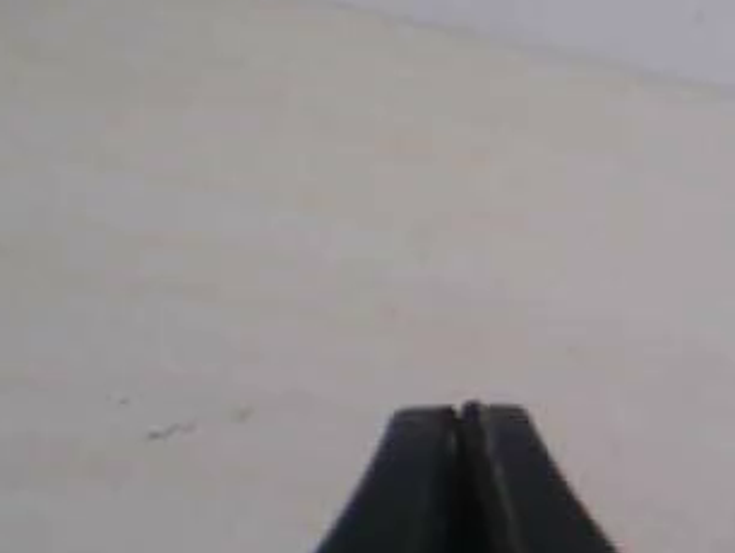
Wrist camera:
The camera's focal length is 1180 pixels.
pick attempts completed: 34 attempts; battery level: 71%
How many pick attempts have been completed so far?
34 attempts

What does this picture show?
A dark gripper reaches in over a pale, mostly bare surface with a few small dark marks on it.

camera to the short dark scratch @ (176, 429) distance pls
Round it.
38 cm

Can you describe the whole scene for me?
A pale, blurry surface with a slightly beige tint fills most of the view, and a lighter bluish-grey area shows in the top right corner. The dark tips of a gripper come up from the bottom edge, right of centre. A few small dark marks are on the surface at the lower left.

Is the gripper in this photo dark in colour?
Yes, it's dark.

